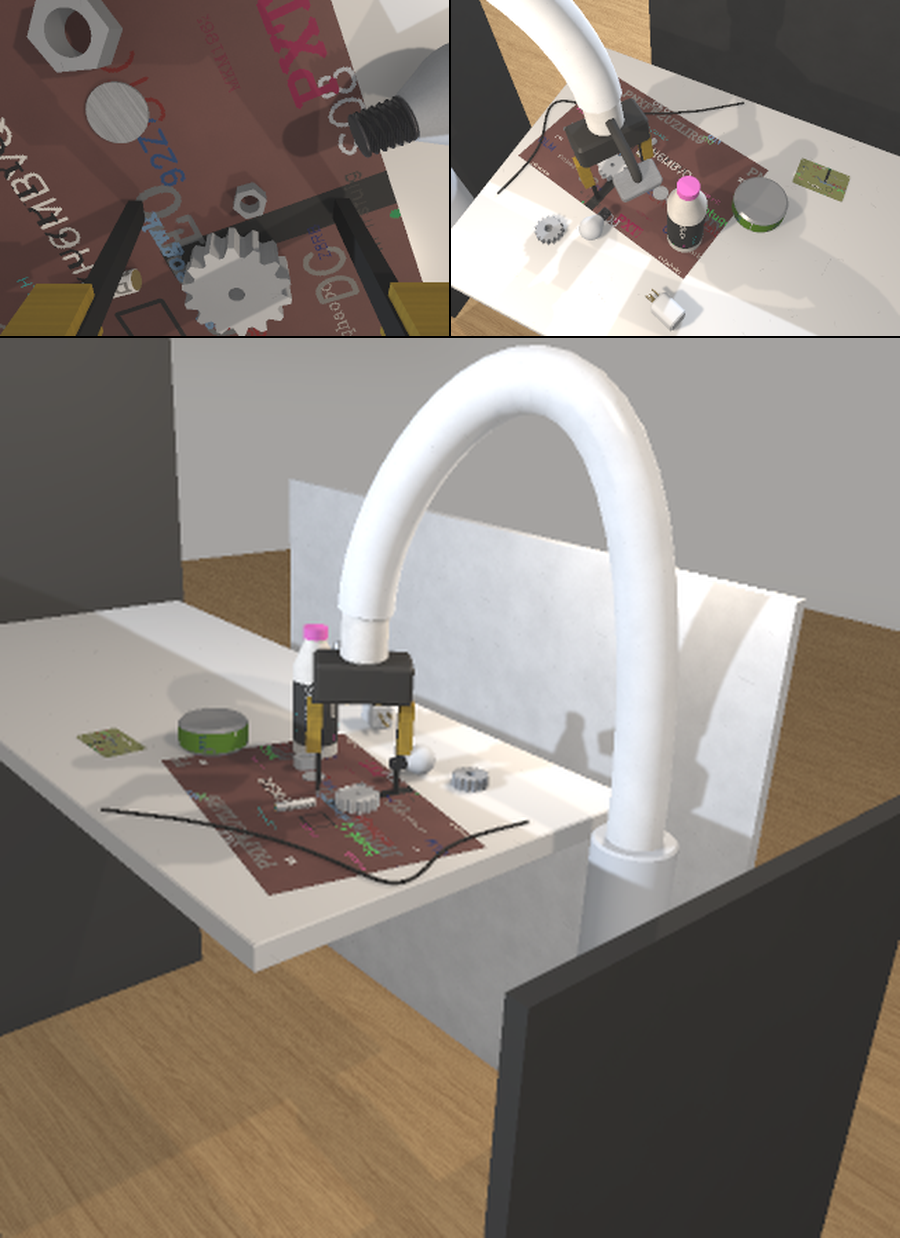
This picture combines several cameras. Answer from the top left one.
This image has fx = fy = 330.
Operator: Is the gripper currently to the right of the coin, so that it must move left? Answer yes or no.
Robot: yes
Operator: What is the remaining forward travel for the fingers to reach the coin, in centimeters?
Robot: 0.5
